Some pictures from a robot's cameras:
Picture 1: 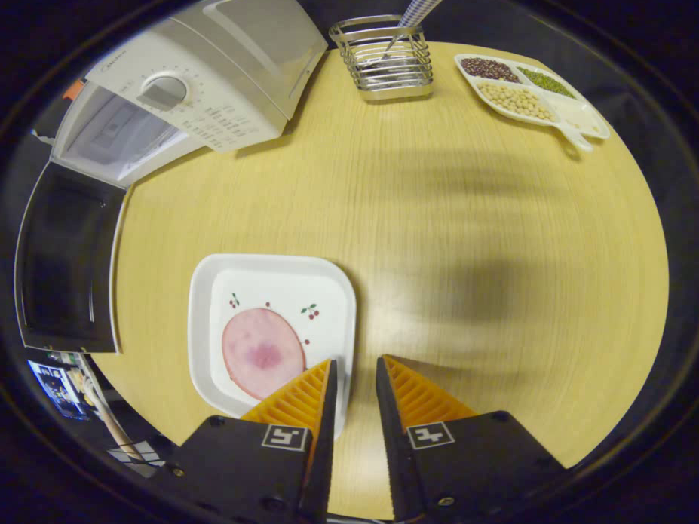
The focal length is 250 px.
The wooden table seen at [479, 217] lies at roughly 14.5 cm from the camera.
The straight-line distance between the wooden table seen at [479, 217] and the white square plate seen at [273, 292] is 16.2 cm.
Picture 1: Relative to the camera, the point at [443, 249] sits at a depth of 14.9 cm.
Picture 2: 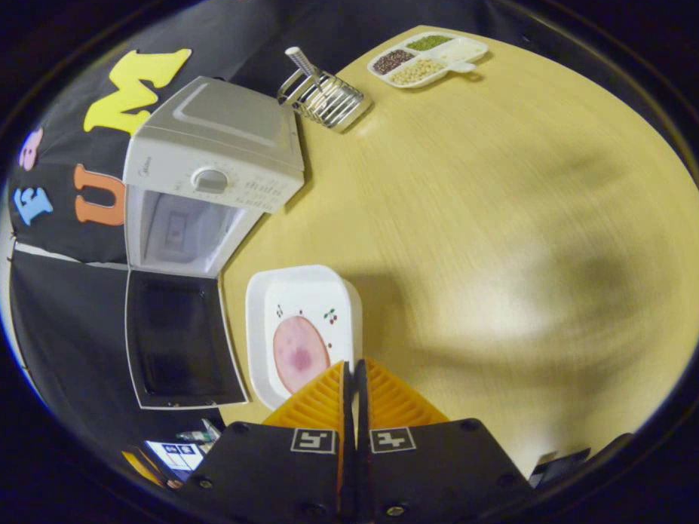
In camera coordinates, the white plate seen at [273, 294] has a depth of 24.7 cm.
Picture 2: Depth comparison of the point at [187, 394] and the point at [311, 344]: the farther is the point at [187, 394].
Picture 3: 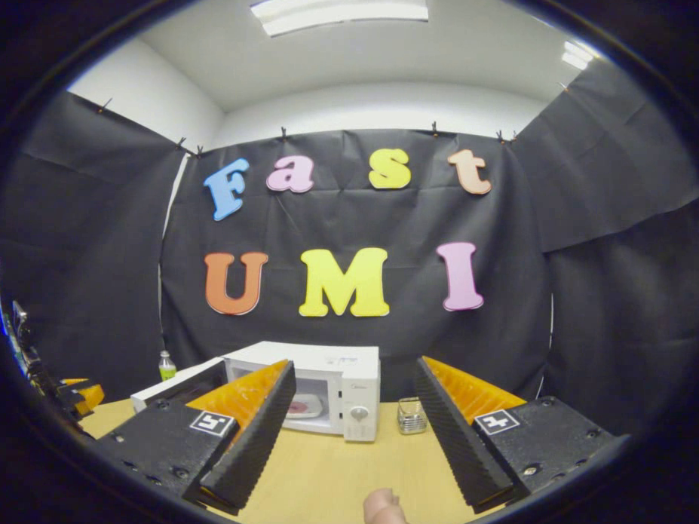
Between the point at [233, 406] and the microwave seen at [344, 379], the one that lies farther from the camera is the microwave seen at [344, 379].
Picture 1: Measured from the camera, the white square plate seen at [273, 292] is 17.5 cm away.
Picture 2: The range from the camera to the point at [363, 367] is 12.8 cm.
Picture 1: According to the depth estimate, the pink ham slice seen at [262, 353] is 16.4 cm from the camera.
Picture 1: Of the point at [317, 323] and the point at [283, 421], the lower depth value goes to the point at [283, 421].
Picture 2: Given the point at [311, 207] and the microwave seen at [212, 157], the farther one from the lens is the point at [311, 207].
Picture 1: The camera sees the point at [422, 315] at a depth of 14.5 cm.
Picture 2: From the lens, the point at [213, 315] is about 47.9 cm away.
